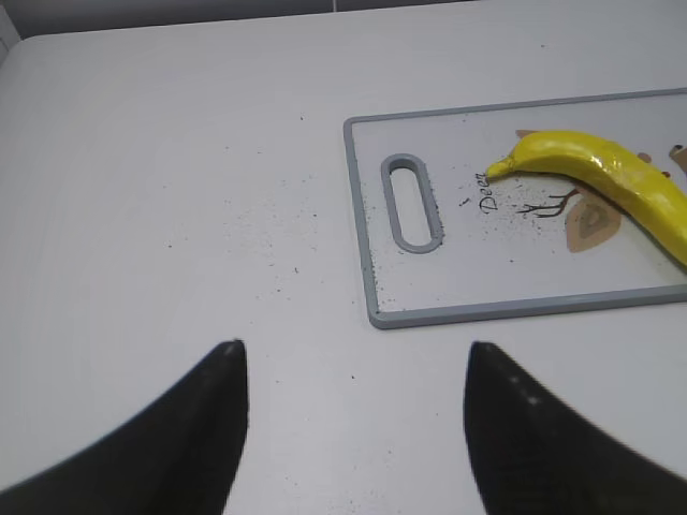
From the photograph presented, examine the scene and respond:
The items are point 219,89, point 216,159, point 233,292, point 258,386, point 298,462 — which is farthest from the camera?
point 219,89

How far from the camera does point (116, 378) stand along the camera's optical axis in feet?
1.177

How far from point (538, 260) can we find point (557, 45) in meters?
0.306

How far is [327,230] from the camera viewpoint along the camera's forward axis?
0.433 m

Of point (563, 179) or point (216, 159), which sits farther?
point (216, 159)

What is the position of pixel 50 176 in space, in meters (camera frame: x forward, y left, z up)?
(0.480, 0.267, 0.059)

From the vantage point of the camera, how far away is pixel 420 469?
31.8cm

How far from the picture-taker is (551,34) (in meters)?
0.597

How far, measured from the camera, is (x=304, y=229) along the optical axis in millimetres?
435

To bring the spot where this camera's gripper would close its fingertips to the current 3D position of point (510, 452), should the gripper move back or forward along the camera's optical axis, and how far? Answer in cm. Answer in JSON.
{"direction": "back", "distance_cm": 2.8}

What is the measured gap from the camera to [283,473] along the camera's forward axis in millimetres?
318

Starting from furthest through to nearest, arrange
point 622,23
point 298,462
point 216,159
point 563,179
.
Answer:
point 622,23, point 216,159, point 563,179, point 298,462

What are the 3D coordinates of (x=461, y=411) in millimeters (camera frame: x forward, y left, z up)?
(338, -73, -109)

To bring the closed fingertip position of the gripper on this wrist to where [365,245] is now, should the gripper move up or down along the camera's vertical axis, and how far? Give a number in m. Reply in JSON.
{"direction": "up", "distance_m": 0.030}

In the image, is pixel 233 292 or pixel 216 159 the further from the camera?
pixel 216 159

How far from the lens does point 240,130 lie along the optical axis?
0.513 metres

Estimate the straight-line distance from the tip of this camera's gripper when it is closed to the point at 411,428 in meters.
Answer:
0.232

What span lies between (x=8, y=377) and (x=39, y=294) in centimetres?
6.6

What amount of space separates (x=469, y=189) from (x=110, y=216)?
30.6 centimetres

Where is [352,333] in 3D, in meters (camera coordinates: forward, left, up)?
(0.375, -0.004, -0.065)

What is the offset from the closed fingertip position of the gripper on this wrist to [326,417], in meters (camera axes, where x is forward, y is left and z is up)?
(0.218, 0.015, -0.080)

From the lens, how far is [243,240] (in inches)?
16.87

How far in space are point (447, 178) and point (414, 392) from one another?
19.4 centimetres

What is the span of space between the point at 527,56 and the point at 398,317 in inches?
14.21

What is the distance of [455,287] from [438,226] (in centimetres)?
5.7

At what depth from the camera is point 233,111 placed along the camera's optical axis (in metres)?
0.531

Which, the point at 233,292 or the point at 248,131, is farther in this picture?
the point at 248,131
